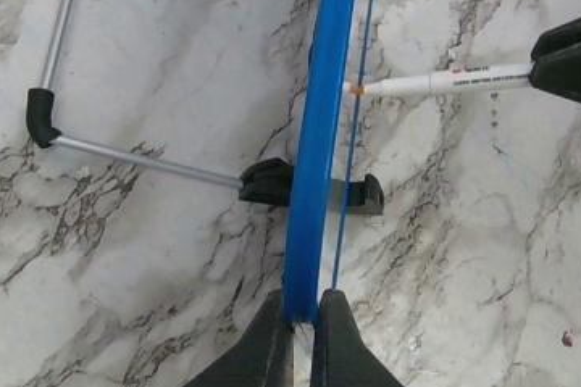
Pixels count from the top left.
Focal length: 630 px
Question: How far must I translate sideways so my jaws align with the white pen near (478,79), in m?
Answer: Right by 0.06 m.

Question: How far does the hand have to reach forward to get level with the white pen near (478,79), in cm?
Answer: Approximately 13 cm.

